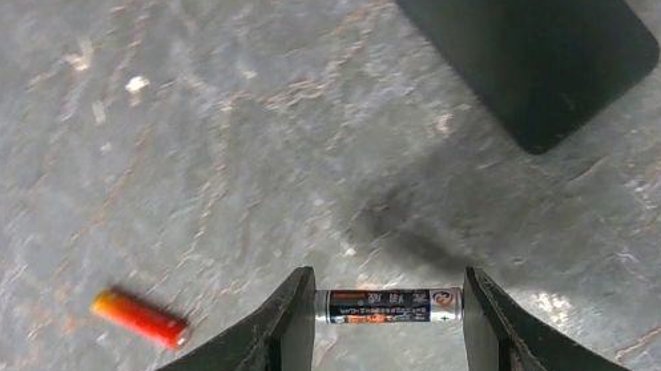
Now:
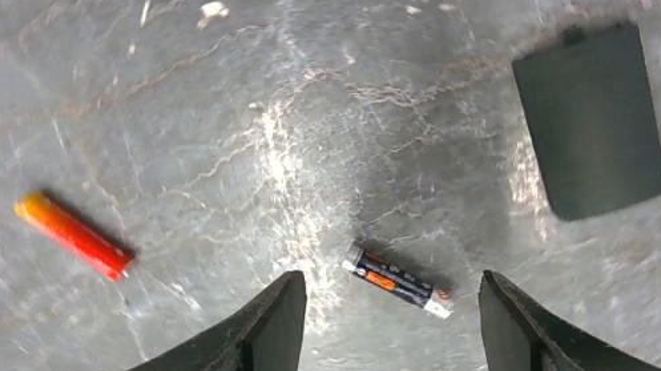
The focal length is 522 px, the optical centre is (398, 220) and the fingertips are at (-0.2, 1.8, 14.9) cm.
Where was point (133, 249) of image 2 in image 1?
[184, 318]
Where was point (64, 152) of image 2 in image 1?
[108, 251]
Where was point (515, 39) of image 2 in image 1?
out of view
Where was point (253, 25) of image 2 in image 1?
[166, 83]
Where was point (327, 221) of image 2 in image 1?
[308, 242]
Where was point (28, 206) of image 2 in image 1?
[99, 303]
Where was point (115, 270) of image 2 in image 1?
[170, 340]
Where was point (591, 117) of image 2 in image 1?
[505, 6]
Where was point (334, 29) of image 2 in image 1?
[224, 52]
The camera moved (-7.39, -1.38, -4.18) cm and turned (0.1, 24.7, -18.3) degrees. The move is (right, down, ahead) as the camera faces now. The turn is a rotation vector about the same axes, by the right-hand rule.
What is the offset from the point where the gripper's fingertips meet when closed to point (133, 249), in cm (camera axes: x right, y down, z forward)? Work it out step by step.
In image 1: (184, 318)
Lens distortion: small
Corrected for the turn = (184, 318) rotated by (-0.1, -24.7, 18.3) degrees = (-190, 211)
Disparity in x = -190 - 133 = -323 px
Pixels from centre = -190 - 398 = -588 px
Depth = (focal length * move right - pixels from centre * move ahead) / disparity = (522 * (-7.39) - (-588) * (-4.18)) / (-323) = (-3857.58 - 2457.84) / (-323) = -6315.42 / (-323) = 19.6 cm
Right of the camera = (x - centre x) * depth / focal length = (133 - 398) * 19.6 / 522 = -10.0 cm
Down from the camera = (y - centre y) * depth / focal length = (249 - 220) * 19.6 / 522 = 1.1 cm
From the fingertips = (right, down, depth) - fingertips = (-10.0, 1.1, 19.6) - (-0.2, 1.8, 14.9) = (-9.8, -0.7, 4.7) cm
Between the fingers? no
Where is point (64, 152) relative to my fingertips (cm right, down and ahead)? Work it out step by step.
In image 1: (108, 251)
Lens distortion: small
Corrected for the turn = (108, 251) rotated by (-0.1, -24.7, 18.3) degrees = (-301, 83)
Disparity in x = -301 - 64 = -365 px
Pixels from centre = -301 - 398 = -699 px
Depth = (focal length * move right - pixels from centre * move ahead) / disparity = (522 * (-7.39) - (-699) * (-4.18)) / (-365) = (-3857.58 - 2921.82) / (-365) = -6779.4 / (-365) = 18.6 cm
Right of the camera = (x - centre x) * depth / focal length = (64 - 398) * 18.6 / 522 = -11.9 cm
Down from the camera = (y - centre y) * depth / focal length = (152 - 220) * 18.6 / 522 = -2.4 cm
From the fingertips = (right, down, depth) - fingertips = (-11.9, -2.4, 18.6) - (-0.2, 1.8, 14.9) = (-11.7, -4.2, 3.7) cm
Between the fingers? no
